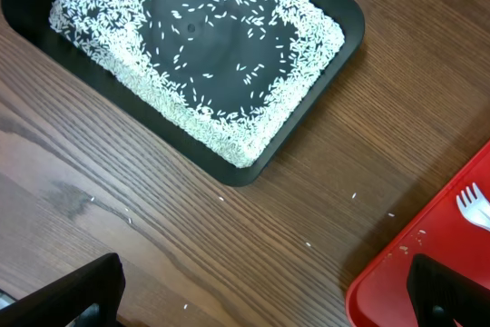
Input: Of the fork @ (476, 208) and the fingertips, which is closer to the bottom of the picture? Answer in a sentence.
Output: The fingertips are closer to the bottom edge than the fork @ (476, 208).
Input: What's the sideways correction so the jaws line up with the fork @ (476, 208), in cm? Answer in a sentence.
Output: Taken left-right from the claw, the fork @ (476, 208) is located 20.8 cm right.
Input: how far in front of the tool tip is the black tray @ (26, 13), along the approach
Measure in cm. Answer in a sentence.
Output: Measured along the approach axis, the fingertips are short of the black tray @ (26, 13) by 23.1 cm.
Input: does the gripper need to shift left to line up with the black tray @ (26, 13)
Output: Yes.
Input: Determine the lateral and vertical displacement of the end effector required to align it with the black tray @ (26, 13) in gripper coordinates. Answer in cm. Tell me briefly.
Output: Move the gripper 22.2 cm left and 7.9 cm up.
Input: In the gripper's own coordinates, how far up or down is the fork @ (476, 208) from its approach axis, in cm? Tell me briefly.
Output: Shift 9.5 cm down.
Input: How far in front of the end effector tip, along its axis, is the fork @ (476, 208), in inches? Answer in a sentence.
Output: Measured along the approach axis, the fingertips are short of the fork @ (476, 208) by 6.7 in.
